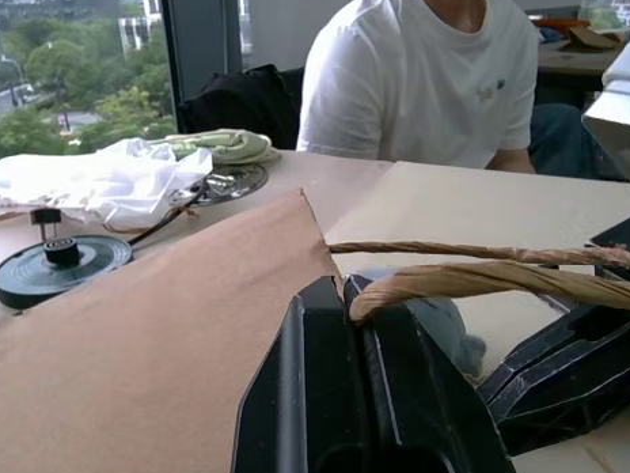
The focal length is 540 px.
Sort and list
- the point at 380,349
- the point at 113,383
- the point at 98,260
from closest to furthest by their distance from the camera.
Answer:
1. the point at 380,349
2. the point at 113,383
3. the point at 98,260

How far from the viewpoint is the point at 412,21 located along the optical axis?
0.842 meters

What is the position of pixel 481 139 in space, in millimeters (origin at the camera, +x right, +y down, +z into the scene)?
(273, -158, 903)

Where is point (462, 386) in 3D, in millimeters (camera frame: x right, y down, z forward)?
(18, 19, 66)

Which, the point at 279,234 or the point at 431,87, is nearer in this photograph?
the point at 279,234

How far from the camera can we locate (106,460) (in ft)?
0.396

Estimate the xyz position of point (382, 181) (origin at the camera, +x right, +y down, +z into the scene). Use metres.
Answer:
(0.085, -0.069, 0.696)

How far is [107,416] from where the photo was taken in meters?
0.132

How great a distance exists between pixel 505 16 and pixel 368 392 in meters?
0.956

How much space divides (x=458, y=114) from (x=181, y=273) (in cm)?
79.0

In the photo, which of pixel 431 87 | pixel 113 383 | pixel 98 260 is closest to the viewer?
pixel 113 383

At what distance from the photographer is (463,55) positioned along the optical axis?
862mm

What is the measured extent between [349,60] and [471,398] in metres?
0.825

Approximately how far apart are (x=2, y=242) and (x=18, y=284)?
0.132 meters

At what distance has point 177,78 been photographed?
3.576 feet

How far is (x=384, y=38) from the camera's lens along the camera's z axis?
839 mm

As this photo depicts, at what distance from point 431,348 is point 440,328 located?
7.60 inches

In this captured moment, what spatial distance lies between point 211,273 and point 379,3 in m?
0.793

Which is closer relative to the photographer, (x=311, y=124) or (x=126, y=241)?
(x=126, y=241)

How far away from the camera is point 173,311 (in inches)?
5.99

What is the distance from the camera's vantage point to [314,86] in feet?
2.854

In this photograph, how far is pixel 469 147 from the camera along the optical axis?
90.1cm
